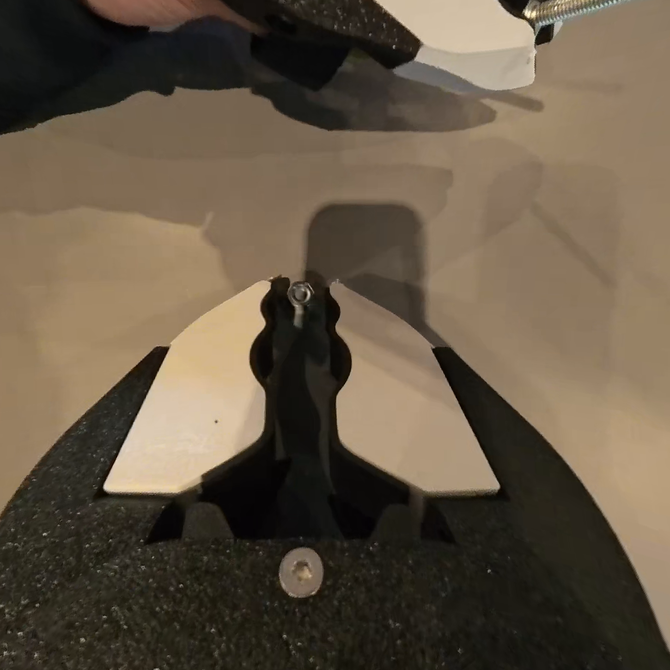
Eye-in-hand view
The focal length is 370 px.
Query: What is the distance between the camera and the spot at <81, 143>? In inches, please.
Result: 5.8 in
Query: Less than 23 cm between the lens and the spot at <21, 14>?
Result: yes
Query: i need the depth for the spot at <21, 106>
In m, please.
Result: 0.141 m
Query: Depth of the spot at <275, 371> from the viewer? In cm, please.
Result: 14.1 cm
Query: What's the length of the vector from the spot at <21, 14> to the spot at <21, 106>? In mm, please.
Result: 45 mm
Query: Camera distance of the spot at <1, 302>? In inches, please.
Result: 5.3 in
